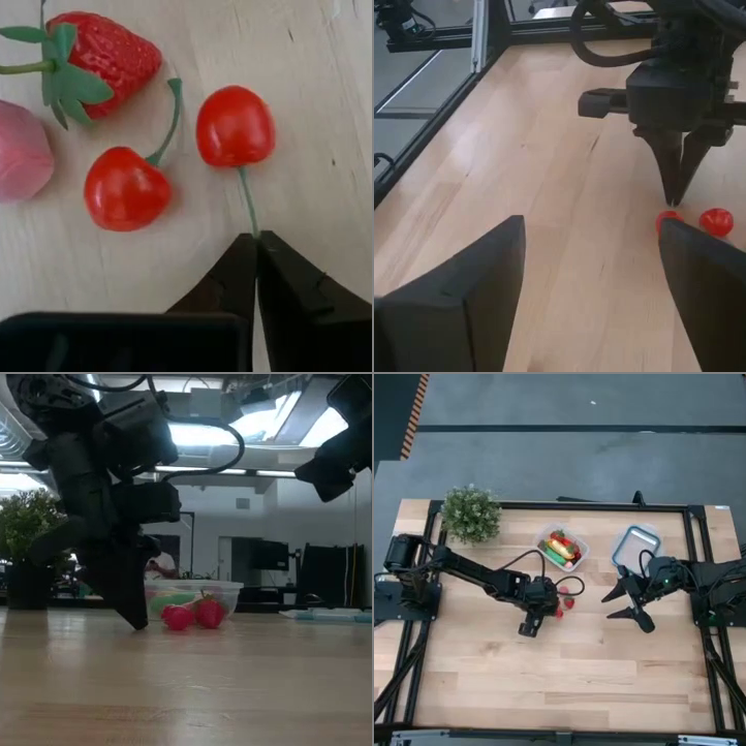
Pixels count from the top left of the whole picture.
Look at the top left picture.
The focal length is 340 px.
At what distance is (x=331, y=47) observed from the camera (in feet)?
0.351

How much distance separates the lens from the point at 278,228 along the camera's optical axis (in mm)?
105

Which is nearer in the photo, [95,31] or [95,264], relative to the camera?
[95,31]

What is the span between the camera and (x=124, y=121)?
0.119 m

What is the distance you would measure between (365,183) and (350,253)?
23 mm

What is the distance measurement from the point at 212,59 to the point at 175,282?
0.076m

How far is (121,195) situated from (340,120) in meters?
0.073

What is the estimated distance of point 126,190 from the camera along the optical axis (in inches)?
3.78

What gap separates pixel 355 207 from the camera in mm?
101

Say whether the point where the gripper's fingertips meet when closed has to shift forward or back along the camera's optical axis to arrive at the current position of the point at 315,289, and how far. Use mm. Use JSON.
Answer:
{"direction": "back", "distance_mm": 43}

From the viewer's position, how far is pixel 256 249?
0.293 feet

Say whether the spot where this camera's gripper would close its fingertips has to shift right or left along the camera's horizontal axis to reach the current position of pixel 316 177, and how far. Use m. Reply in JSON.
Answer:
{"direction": "right", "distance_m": 0.019}

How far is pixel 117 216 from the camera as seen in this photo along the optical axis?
9.7 centimetres

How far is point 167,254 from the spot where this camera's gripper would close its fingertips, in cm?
2.9

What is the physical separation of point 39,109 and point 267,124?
81 mm

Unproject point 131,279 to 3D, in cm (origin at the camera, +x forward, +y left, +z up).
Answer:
(11.3, 1.8, -3.1)

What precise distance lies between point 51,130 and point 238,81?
2.67 inches

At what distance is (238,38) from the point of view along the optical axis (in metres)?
0.114

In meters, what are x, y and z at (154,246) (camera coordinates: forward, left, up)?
(0.113, 0.010, -0.020)

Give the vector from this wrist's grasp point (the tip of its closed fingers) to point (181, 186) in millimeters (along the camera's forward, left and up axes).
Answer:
(5, 24, 20)

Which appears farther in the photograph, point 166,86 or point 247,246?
point 166,86

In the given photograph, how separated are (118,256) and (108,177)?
32 millimetres

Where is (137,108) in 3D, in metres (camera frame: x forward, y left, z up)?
(0.118, 0.016, 0.027)

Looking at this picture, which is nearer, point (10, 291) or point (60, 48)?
point (60, 48)

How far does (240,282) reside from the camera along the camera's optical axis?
6.9 cm
